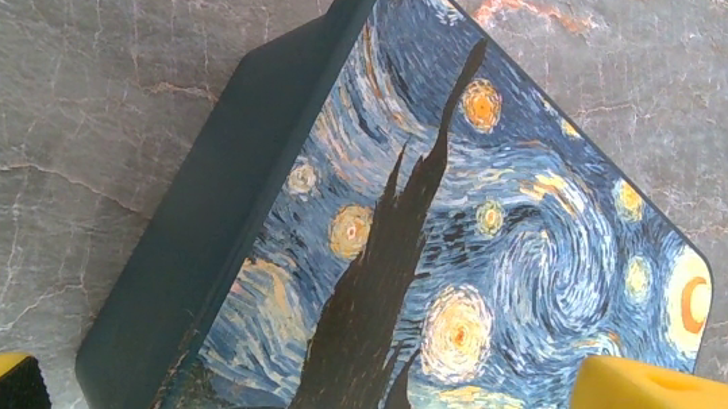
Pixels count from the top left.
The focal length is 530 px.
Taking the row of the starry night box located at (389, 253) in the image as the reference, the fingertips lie below it.
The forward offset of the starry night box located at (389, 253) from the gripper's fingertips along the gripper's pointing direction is 0.03 metres.
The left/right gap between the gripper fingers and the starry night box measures 0.02 metres to the right.
